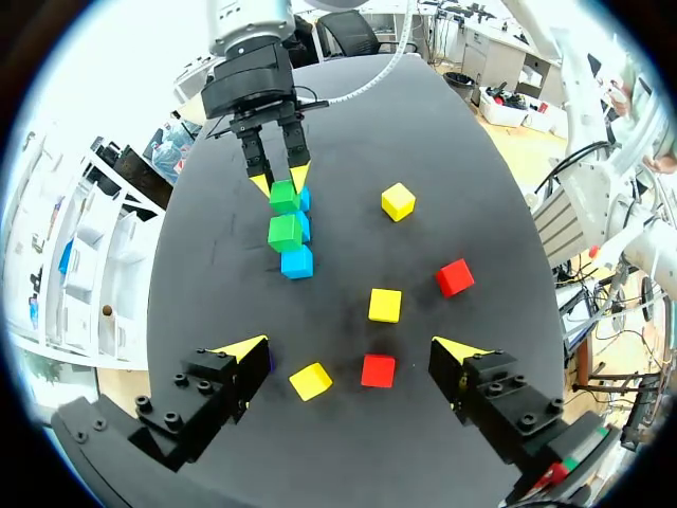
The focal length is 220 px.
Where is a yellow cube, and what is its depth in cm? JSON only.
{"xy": [398, 201], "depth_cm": 25.1}
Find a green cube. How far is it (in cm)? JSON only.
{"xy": [286, 232], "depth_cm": 22.6}
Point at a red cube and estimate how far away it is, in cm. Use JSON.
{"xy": [379, 365], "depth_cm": 19.6}
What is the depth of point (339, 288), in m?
0.259
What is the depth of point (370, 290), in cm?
25.2
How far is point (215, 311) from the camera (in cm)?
27.0
